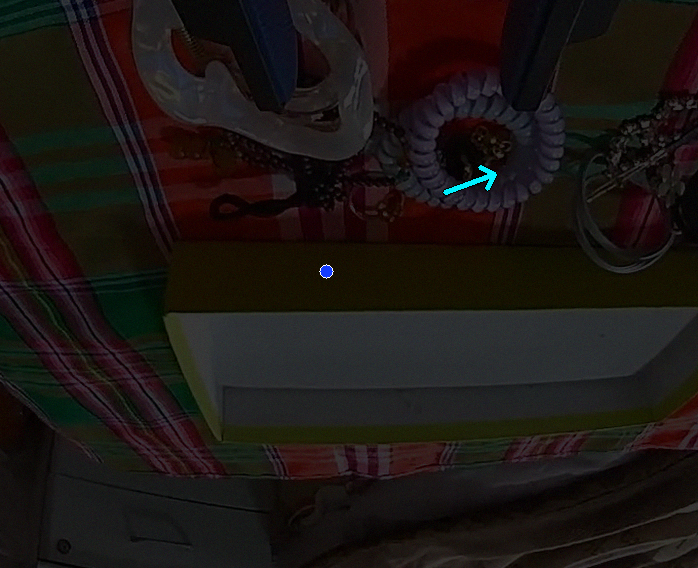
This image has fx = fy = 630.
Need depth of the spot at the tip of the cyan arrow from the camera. about 206 mm
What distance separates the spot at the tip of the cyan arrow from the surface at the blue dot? about 75 mm
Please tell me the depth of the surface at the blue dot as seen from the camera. about 243 mm
